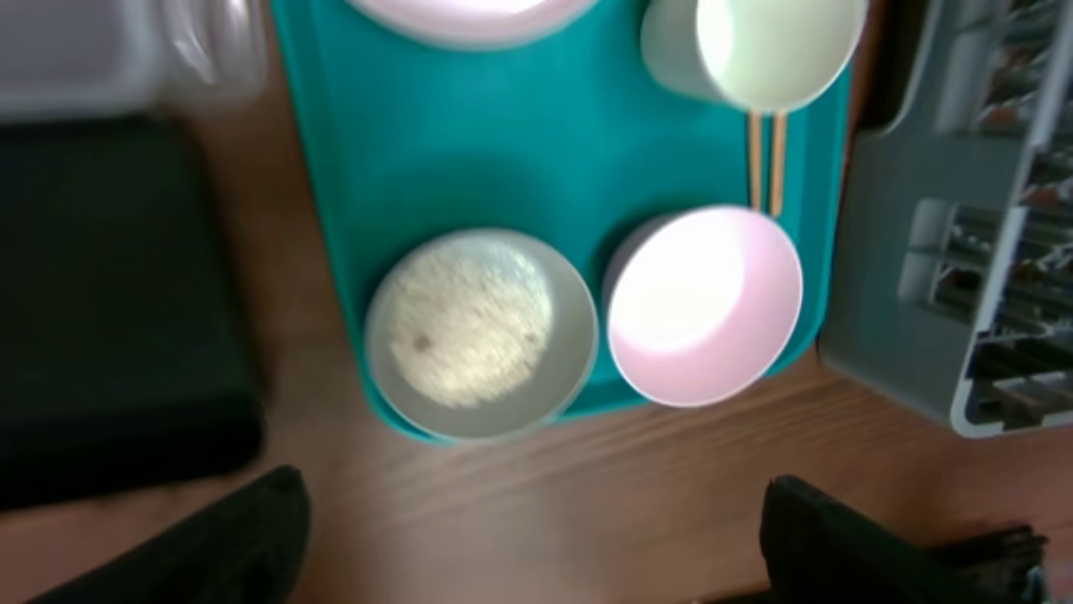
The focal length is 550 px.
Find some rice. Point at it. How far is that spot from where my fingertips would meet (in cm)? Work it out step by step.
Where the fingertips would meet: pixel (534, 496), depth ≈ 9.5 cm
Rice: pixel (471, 317), depth ≈ 30.9 cm
Forward = object depth - fingertip depth = 30.9 - 9.5 = 21.4 cm
Right of the fingertips ≈ -3.7 cm
Down from the fingertips ≈ -2.6 cm
Distance = √(forward² + right² + down²) = √(21.4² + (-3.7)² + (-2.6)²) = 21.9 cm
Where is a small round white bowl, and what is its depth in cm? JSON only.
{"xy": [701, 282], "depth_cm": 34.4}
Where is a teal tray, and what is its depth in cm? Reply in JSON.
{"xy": [530, 140], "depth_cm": 30.0}
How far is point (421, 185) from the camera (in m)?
0.295
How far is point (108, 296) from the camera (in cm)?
28.0
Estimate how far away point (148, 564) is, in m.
0.060
